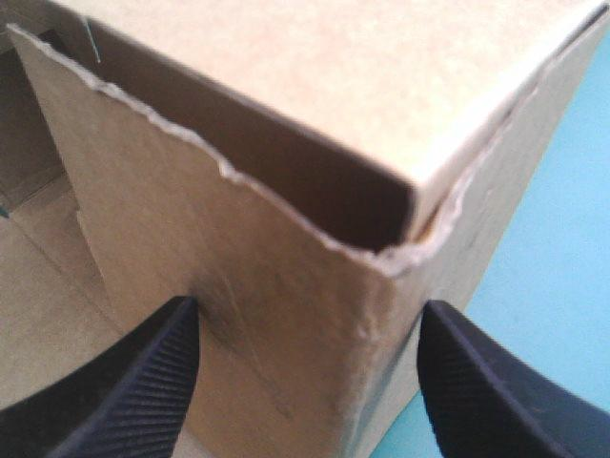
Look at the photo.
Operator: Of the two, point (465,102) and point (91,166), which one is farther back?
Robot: point (91,166)
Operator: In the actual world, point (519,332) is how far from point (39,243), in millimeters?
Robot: 286 mm
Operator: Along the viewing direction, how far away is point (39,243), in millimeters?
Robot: 297 mm
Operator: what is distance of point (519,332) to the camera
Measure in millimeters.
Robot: 250 mm
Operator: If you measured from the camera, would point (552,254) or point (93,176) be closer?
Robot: point (93,176)
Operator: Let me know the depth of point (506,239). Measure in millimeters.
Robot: 280 mm
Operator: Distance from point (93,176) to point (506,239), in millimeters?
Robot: 233 mm
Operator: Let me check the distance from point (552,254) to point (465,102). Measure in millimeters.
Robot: 228 mm
